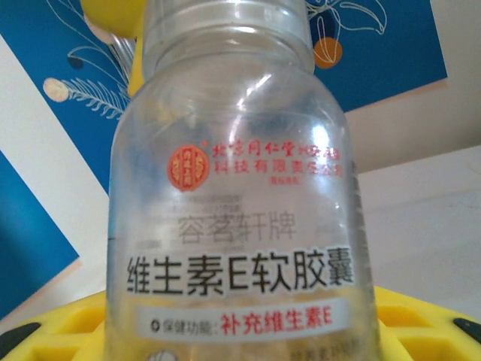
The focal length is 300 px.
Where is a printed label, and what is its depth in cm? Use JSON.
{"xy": [228, 325], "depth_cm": 4.6}
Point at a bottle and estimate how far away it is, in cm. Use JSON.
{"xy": [237, 262], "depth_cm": 4.9}
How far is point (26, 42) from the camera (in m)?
0.596
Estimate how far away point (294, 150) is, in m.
0.055
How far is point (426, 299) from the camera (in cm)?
31.0
